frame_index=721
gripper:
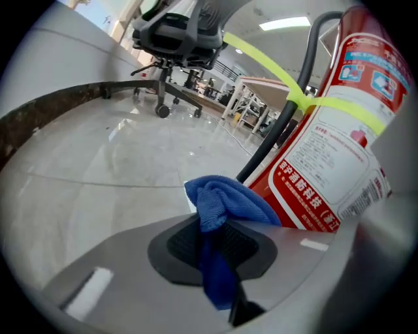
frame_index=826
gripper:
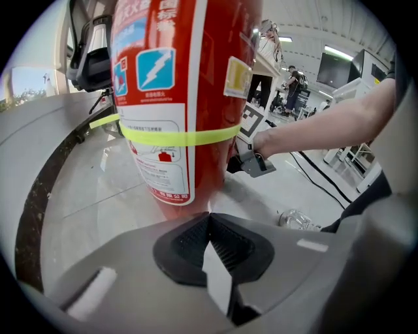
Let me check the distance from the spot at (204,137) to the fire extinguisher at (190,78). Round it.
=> Around 4cm.
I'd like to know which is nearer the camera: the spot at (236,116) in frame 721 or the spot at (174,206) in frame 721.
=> the spot at (174,206) in frame 721
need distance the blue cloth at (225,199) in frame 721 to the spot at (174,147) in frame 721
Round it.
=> Looks like 23cm.
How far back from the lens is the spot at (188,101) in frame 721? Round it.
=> Approximately 63cm.
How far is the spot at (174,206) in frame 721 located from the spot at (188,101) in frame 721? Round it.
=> My estimate is 72cm.
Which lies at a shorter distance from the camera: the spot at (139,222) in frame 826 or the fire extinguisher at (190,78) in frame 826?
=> Should be the fire extinguisher at (190,78) in frame 826.
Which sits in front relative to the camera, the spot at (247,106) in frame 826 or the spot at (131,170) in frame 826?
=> the spot at (247,106) in frame 826
